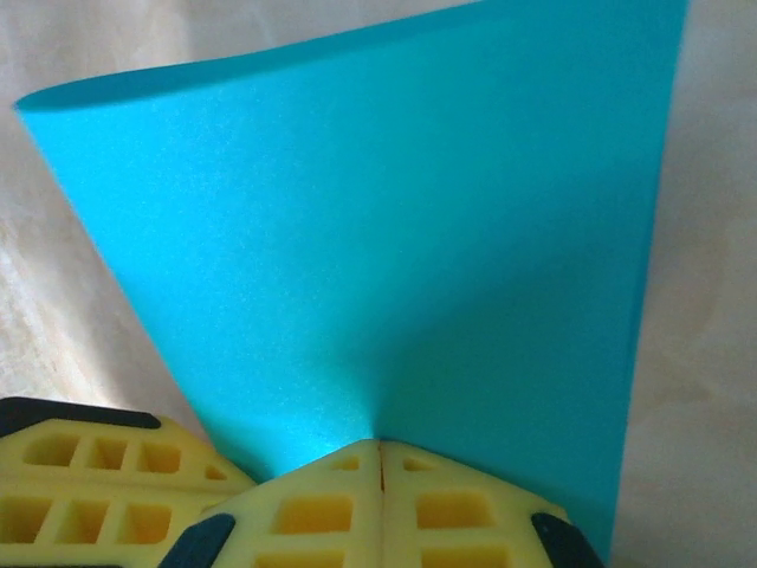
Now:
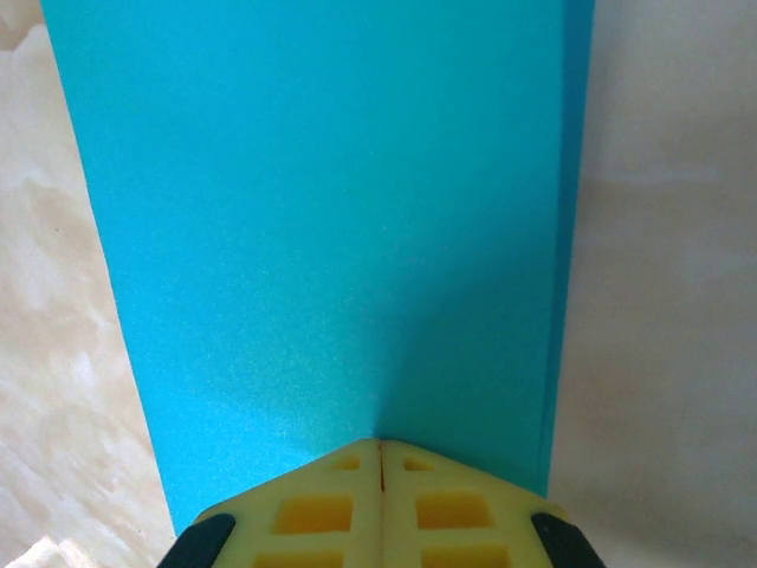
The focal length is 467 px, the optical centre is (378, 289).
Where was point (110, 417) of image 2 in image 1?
hidden
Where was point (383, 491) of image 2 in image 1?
on the gripper
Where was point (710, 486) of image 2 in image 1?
out of view
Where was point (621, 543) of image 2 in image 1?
out of view
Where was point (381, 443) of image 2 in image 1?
on the gripper
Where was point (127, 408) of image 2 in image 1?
hidden
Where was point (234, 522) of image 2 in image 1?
on the gripper
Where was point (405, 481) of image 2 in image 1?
on the gripper
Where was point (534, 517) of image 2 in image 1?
on the gripper
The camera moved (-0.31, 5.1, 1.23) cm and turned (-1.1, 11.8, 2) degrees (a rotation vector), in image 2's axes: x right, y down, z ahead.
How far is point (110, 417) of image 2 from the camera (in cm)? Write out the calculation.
In image 1: hidden, so can't triangulate
Depth ~ 13.5 cm
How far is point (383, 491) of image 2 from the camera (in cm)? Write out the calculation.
In image 1: it moves with the camera, so can't triangulate
Depth ~ 7.1 cm
